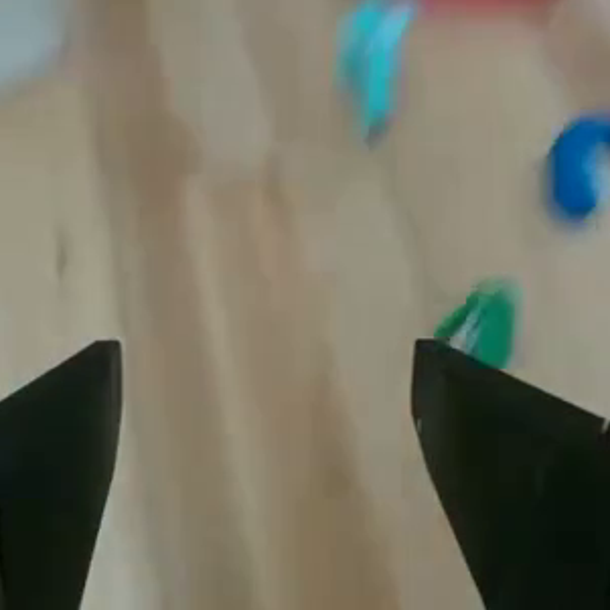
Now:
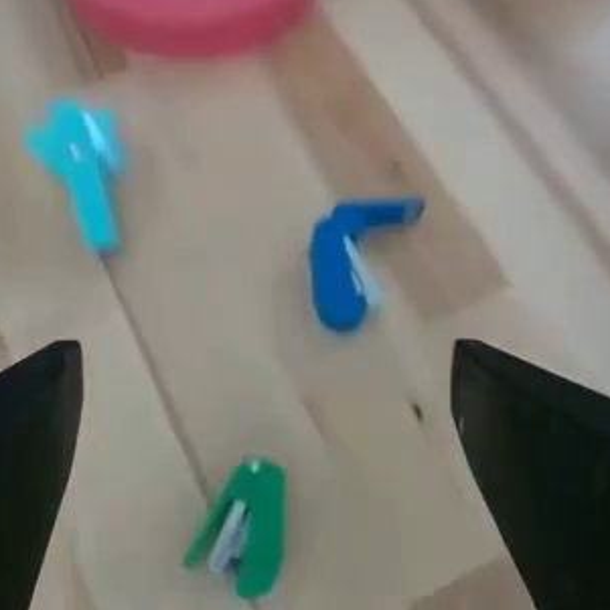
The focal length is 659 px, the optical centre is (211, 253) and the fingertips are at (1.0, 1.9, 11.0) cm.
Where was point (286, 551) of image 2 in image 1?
[513, 351]
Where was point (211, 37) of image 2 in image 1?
out of view
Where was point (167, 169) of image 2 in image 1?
[430, 80]
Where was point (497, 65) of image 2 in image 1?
out of view
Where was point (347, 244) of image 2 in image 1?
[585, 154]
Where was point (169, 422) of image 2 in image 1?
[411, 259]
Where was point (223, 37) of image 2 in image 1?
out of view
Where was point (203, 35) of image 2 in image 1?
out of view
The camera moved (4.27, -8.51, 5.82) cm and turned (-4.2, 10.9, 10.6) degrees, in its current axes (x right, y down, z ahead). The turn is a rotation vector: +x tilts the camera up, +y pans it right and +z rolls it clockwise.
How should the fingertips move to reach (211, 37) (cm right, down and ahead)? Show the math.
Same point in image 1: out of view, so can't triangulate
Depth ≈ 27.3 cm
Right of the camera = (x - centre x) * depth / focal length = (211 - 211) * 27.3 / 659 = 0.0 cm
Down from the camera = (y - centre y) * depth / focal length = (37 - 253) * 27.3 / 659 = -8.9 cm
Offset = (right, down, depth) - fingertips = (0.0, -8.9, 27.3) - (1.0, 1.9, 11.0) = (-1.0, -10.8, 16.3) cm
If I closed now, would that point be between the fingertips? no
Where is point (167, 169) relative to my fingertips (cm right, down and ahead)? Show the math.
Same point in image 1: (430, 80)
Lens distortion: small
Corrected for the turn = (430, 80) rotated by (4.2, -10.9, -10.6) degrees = (263, 10)
Parallax in y = 10 - 169 = -159 px
Pixels from centre = 10 - 253 = -243 px
Depth = (focal length * move down - pixels from centre * move ahead) / parallax = (659 * (-8.51) - (-243) * 5.82) / (-159) = (-5608.09 - (-1414.26)) / (-159) = -4193.83 / (-159) = 26.4 cm
Right of the camera = (x - centre x) * depth / focal length = (167 - 211) * 26.4 / 659 = -1.8 cm
Down from the camera = (y - centre y) * depth / focal length = (169 - 253) * 26.4 / 659 = -3.4 cm
Offset = (right, down, depth) - fingertips = (-1.8, -3.4, 26.4) - (1.0, 1.9, 11.0) = (-2.8, -5.3, 15.4) cm
If I closed now, would that point be between the fingertips? no
